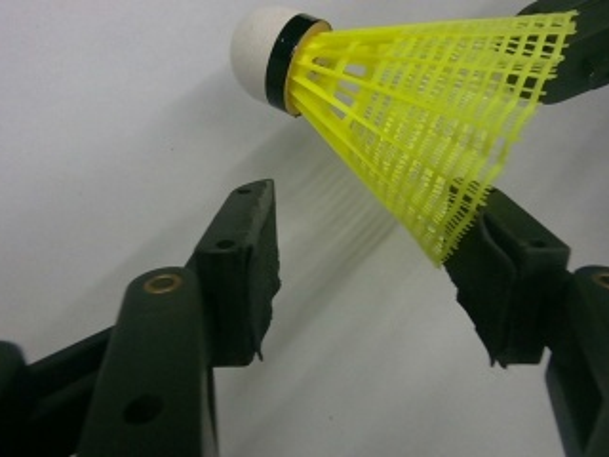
Find the depth of the surface at (537,259).
[a] 0.070 m
[b] 0.103 m
a

Find the depth of the shuttlecock located at (406,115).
[a] 0.084 m
[b] 0.059 m
[c] 0.028 m
[d] 0.041 m
a

Find the depth of the surface at (141,322).
[a] 0.031 m
[b] 0.066 m
b

Find the depth of the surface at (126,147).
[a] 0.149 m
[b] 0.258 m
a

Find the depth of the surface at (290,166).
[a] 0.075 m
[b] 0.155 m
b

Find the depth of the surface at (149,98).
[a] 0.155 m
[b] 0.317 m
a

What's the camera depth reading for the surface at (343,269)?
[a] 0.432 m
[b] 0.149 m
[c] 0.087 m
[d] 0.253 m
b

